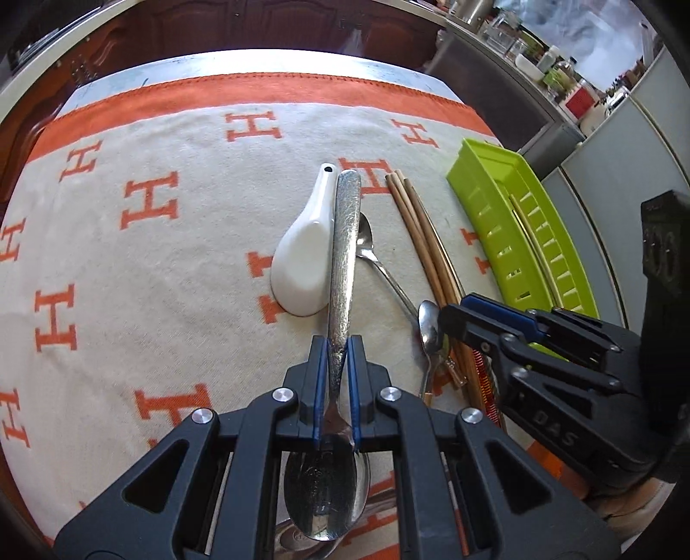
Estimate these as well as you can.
**Give the 3D distance separating the spot at pixel x=359, y=437 and the spot at pixel x=289, y=90.**
304 mm

**At what distance from the camera does the spot at pixel x=289, y=90 appear?**
237 mm

**The spot at pixel x=330, y=227 and the spot at pixel x=449, y=220: distance?**
119 mm

**What depth would a depth sensor at the camera report for the spot at pixel x=330, y=227?**
159 mm

**Which is farther out, the spot at pixel x=194, y=69 or the spot at pixel x=461, y=321?**
The spot at pixel x=194, y=69

**How far back from the lens is the spot at pixel x=449, y=220?**
216 mm

